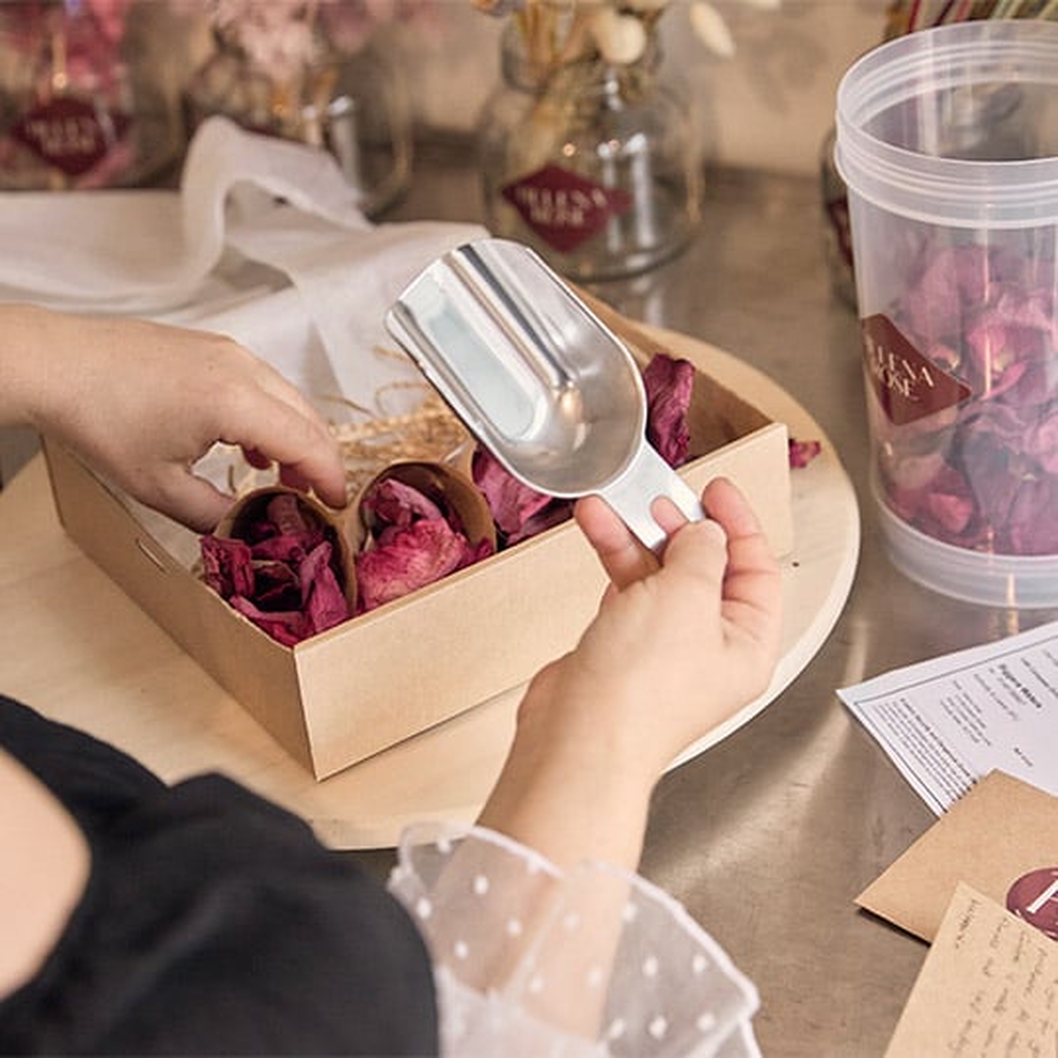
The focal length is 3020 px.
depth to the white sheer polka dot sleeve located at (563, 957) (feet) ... 3.8
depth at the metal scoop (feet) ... 4.6
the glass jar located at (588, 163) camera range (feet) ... 5.8
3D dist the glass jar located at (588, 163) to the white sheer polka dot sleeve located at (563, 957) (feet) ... 2.4
